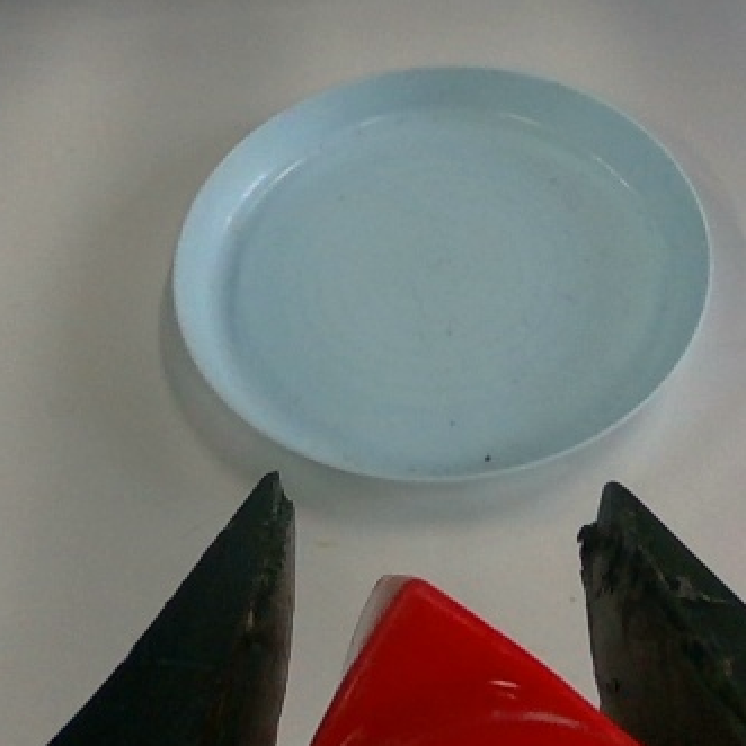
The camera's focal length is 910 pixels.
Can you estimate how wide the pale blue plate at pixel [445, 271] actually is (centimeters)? 18.6 centimeters, roughly.
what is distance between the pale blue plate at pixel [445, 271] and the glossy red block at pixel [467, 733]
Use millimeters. Somewhere around 271 millimeters.
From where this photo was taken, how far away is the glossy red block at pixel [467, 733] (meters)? Estimated at 0.066 meters.
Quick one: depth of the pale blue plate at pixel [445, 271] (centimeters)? The pale blue plate at pixel [445, 271] sits about 33.3 centimeters away.
